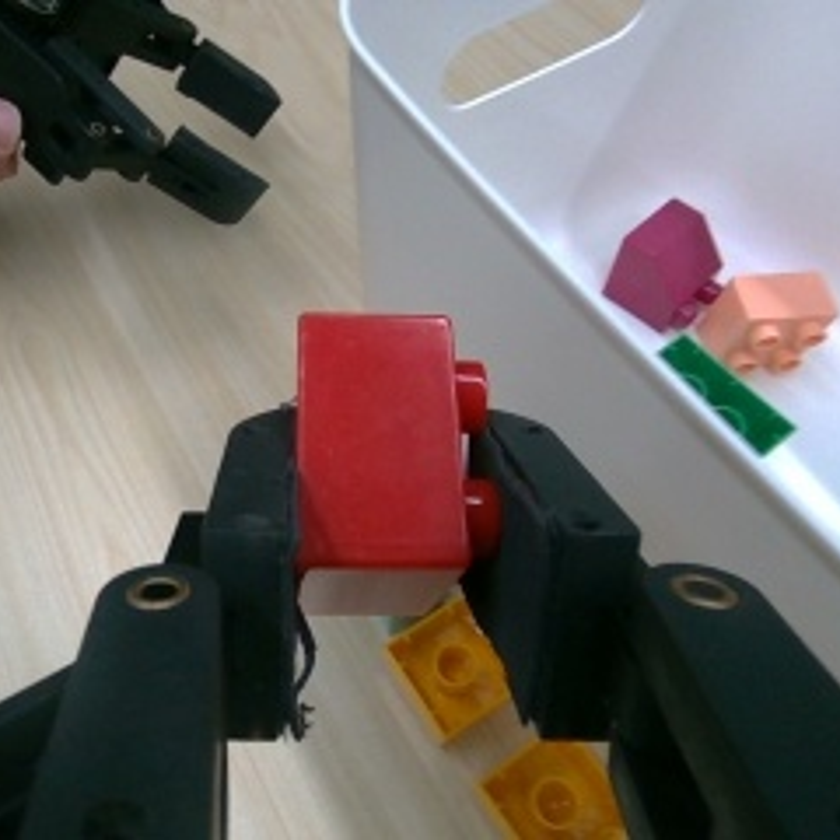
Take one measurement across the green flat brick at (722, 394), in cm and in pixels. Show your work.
Real size ≈ 4.8 cm
Edge pixels: (664, 346), (780, 442)
Apparent size = √((780 − 664)² + (442 − 346)²) = 151 px
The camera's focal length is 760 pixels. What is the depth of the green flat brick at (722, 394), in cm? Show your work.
Depth = focal length × real size ÷ apparent size = 760 × 4.8 ÷ 151 = 24.2 cm
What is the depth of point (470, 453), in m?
0.107
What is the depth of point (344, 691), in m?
0.242
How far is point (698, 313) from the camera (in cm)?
29.0
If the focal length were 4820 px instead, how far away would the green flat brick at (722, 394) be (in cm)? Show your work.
Depth = focal length × real size ÷ apparent size = 4820 × 4.8 ÷ 151 = 153.2 cm
